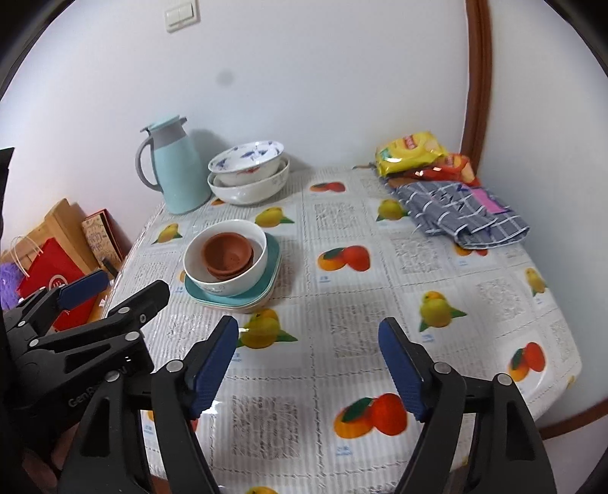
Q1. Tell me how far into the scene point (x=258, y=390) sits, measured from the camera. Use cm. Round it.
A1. 24 centimetres

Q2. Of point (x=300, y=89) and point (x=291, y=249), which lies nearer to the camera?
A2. Point (x=291, y=249)

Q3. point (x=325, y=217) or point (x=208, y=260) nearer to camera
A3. Point (x=208, y=260)

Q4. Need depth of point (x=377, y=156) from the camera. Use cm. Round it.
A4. 54 centimetres

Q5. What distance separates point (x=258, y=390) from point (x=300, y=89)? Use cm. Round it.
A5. 63 centimetres

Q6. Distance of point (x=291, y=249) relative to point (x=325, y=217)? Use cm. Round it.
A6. 10 centimetres

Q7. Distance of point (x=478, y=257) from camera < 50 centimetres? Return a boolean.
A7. True

